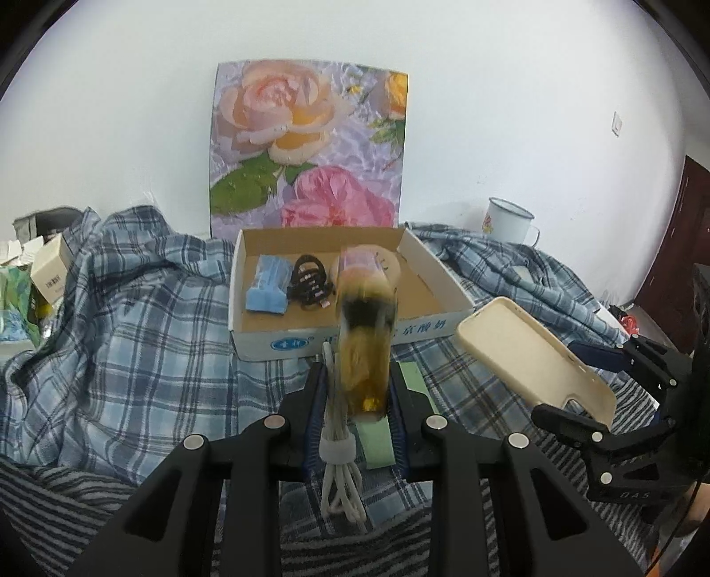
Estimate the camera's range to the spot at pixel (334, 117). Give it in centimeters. I'd say 33.4 centimetres.
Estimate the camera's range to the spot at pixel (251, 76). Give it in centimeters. I'd say 27.2 centimetres.
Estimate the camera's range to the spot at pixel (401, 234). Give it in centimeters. I'd say 39.6 centimetres.
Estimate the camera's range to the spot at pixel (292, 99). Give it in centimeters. I'd say 30.6 centimetres.
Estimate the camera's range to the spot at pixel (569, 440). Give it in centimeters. I'd say 10.4 centimetres.
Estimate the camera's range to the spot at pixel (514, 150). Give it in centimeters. I'd say 49.3 centimetres.
